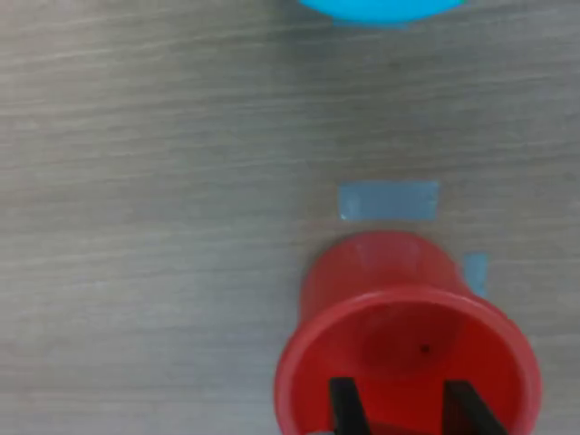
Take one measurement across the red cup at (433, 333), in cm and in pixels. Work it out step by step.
Real size ~ 7.6 cm
Opposite edges: (294, 333), (521, 333)
Apparent size = 521 - 294 = 227 px
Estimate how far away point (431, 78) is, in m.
0.23
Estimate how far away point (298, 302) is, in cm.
26.7
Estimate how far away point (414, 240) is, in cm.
24.6
